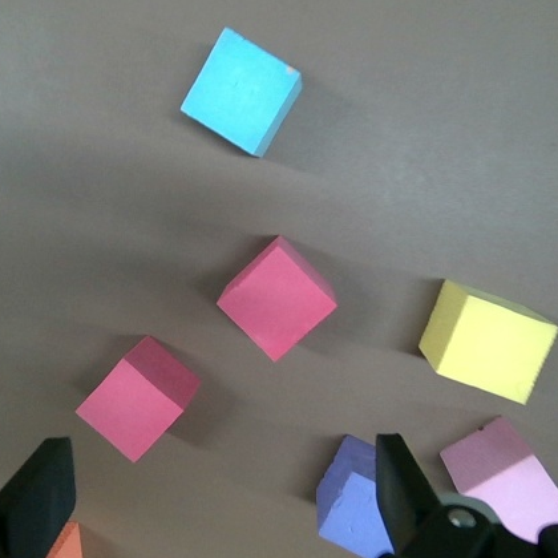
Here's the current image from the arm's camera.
(1) From the camera's viewpoint, on which side of the light blue block near (243,93) is the yellow block near (485,342) not located: left or right?
Solution: left
(2) If the yellow block near (485,342) were moved to the opposite side of the gripper, would it then be to the right of the gripper from the camera's view?
Solution: no
(3) Going straight to the light blue block near (243,93) from the purple block near (493,468), does the wrist move toward the image's right or left side?
Solution: left
(4) Starting from the middle of the photo, should the arm slide right or left to avoid the pink block near (148,388)?
Solution: right
(5) Sweeping the purple block near (493,468) closer to the pink block near (148,388): fingers go on which side of the purple block near (493,468), left or right, in the camera view?
Solution: right
